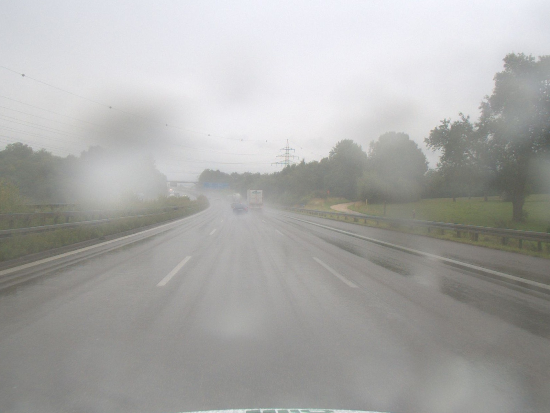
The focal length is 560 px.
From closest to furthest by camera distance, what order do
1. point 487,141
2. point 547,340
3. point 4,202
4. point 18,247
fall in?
point 547,340 < point 18,247 < point 4,202 < point 487,141

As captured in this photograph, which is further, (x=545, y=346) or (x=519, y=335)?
(x=519, y=335)

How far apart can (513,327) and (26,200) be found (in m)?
16.5

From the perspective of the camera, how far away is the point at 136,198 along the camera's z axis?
4357 centimetres

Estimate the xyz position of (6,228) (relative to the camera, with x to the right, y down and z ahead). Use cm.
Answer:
(-747, 56, 1521)

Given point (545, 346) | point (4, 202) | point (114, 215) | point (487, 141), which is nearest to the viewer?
point (545, 346)

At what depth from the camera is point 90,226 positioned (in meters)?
22.4

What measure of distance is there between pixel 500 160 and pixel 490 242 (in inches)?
1667

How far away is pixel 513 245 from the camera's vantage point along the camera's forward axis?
2177cm

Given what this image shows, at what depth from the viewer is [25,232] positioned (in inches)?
617

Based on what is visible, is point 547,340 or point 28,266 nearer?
point 547,340

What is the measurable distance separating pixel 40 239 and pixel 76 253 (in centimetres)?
112

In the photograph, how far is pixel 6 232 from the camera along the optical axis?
14793 millimetres

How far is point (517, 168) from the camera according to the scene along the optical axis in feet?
199

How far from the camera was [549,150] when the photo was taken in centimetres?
5378

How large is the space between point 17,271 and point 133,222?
18.4m

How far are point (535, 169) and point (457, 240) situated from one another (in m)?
35.6

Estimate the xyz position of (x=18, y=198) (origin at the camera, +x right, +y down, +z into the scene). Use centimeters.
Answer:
(-862, -26, 1842)

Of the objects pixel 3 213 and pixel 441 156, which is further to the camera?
pixel 441 156

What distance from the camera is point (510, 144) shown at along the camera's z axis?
55.1m

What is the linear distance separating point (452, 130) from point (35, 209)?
5158cm

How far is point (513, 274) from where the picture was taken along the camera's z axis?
43.1ft

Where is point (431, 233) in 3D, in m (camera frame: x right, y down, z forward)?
(8.09, 1.34, 28.92)
